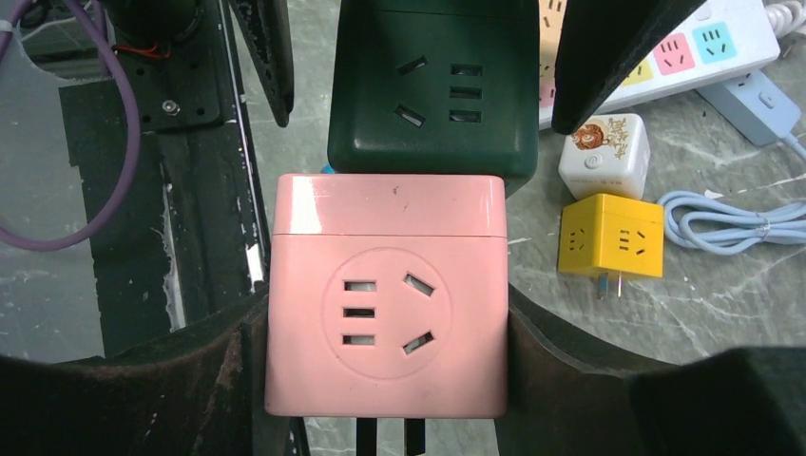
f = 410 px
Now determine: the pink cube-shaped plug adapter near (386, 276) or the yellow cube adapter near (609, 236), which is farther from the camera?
yellow cube adapter
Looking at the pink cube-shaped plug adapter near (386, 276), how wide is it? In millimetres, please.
57
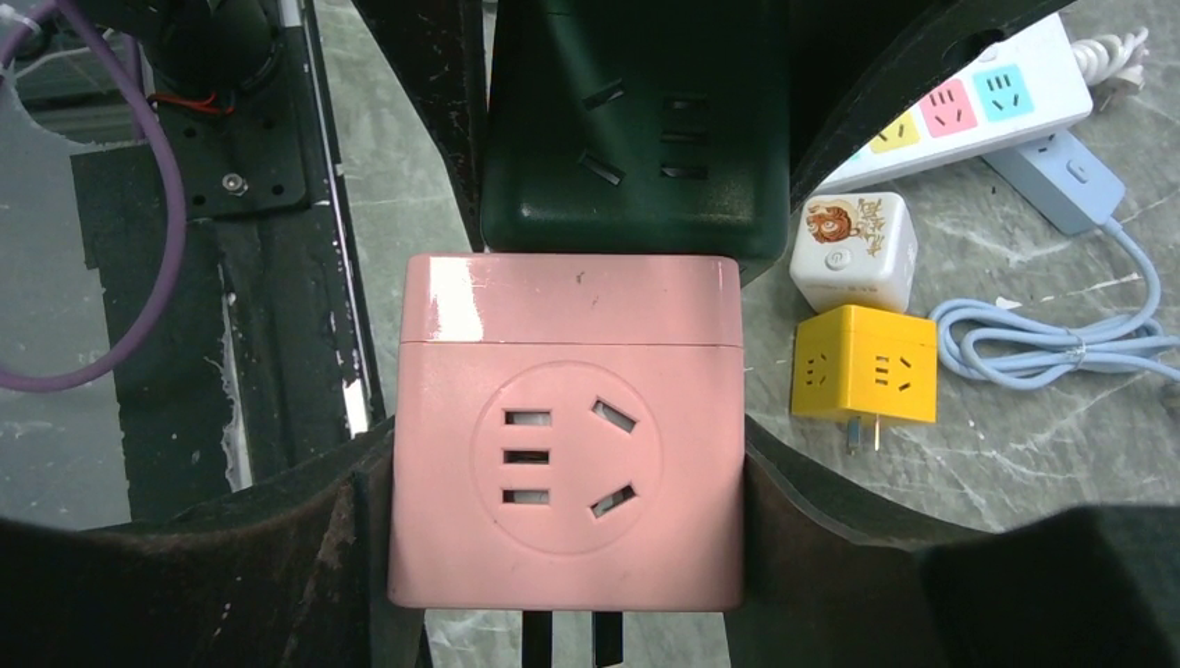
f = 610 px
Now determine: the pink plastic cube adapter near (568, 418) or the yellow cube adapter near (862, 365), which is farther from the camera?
yellow cube adapter
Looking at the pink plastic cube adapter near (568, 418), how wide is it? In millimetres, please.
57
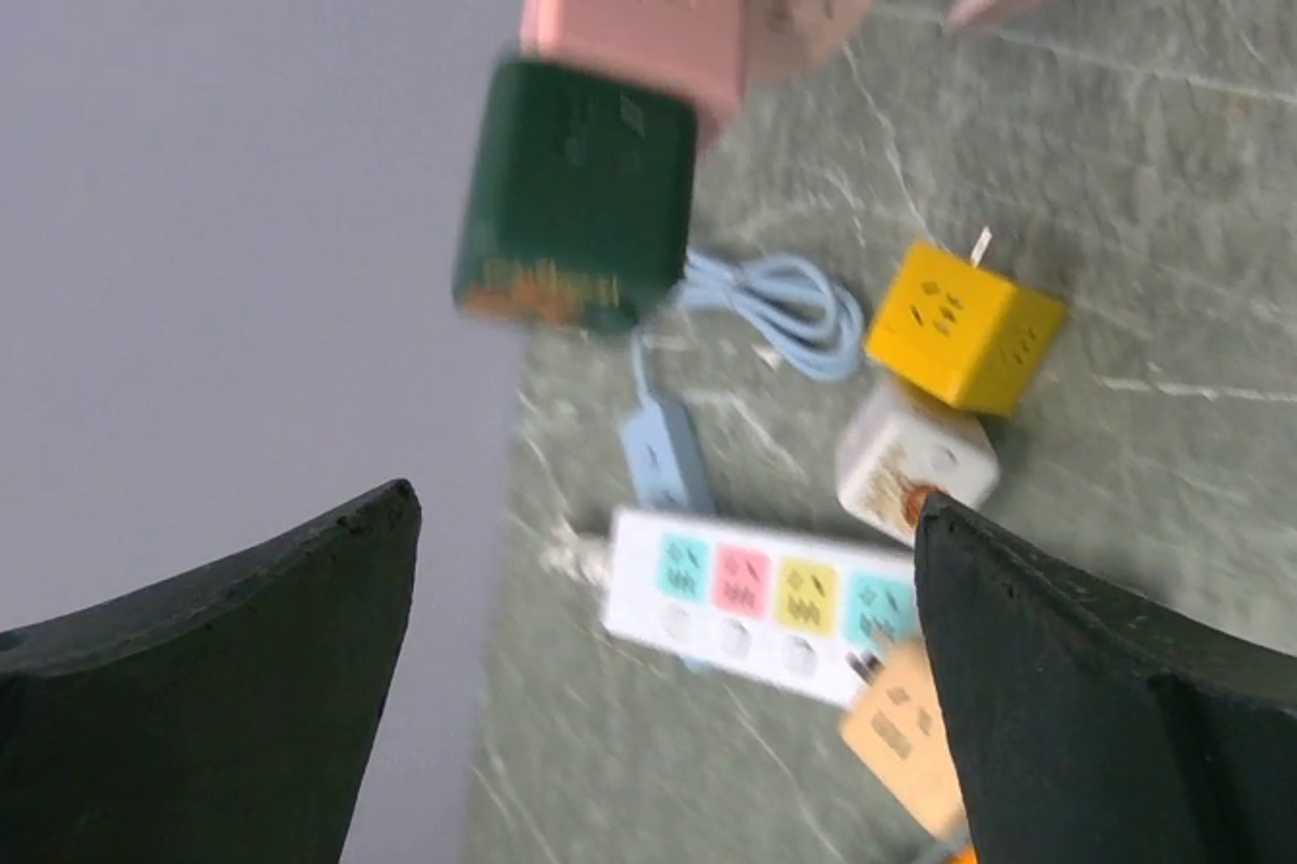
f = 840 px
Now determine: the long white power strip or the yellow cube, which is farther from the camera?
long white power strip
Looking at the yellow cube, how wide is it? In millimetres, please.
82
